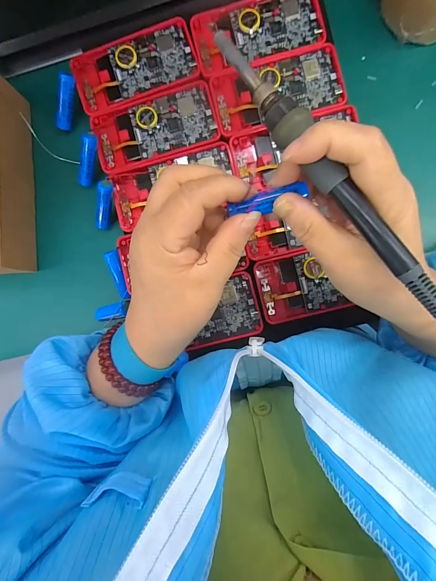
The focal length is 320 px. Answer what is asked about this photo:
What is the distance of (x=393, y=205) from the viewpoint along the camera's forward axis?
164 millimetres

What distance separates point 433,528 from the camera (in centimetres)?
12.1

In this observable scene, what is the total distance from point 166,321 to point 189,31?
11.88 inches

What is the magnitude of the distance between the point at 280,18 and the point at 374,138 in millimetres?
252

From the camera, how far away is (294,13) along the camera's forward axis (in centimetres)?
30.8

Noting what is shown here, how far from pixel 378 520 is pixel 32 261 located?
0.358 m

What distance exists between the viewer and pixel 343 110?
30.4 cm

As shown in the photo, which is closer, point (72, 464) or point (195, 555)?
point (195, 555)

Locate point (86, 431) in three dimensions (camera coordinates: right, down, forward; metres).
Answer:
(-0.086, 0.092, 0.207)

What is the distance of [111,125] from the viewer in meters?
0.323

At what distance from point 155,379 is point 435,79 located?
0.394 metres

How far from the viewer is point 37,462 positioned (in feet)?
0.765

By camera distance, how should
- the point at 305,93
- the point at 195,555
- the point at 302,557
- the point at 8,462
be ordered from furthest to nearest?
the point at 305,93 → the point at 8,462 → the point at 302,557 → the point at 195,555

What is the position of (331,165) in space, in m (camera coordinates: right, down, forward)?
(0.059, -0.065, 0.164)

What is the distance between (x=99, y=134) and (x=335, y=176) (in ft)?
0.852

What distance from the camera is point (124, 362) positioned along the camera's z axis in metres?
0.228

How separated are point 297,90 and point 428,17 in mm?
128

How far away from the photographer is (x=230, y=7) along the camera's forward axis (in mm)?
311

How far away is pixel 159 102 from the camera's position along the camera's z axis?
0.317 metres

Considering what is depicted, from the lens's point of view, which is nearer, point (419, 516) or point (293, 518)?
point (419, 516)

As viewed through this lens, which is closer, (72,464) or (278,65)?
(72,464)

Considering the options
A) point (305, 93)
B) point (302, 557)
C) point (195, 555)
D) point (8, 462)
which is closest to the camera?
point (195, 555)

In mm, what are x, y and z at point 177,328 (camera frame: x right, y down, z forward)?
(-25, 24, 198)
